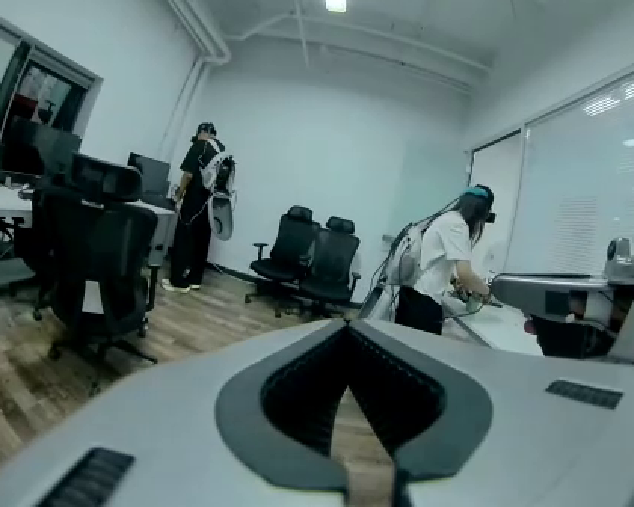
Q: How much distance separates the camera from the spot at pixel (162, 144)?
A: About 8.0 feet.
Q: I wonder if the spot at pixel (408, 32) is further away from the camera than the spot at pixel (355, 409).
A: Yes.
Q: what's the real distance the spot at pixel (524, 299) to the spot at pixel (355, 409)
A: About 5.2 feet.
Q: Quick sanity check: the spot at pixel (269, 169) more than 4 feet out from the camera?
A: Yes.
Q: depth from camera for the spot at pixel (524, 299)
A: About 0.5 feet.
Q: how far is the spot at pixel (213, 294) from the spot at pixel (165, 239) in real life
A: About 4.3 feet.
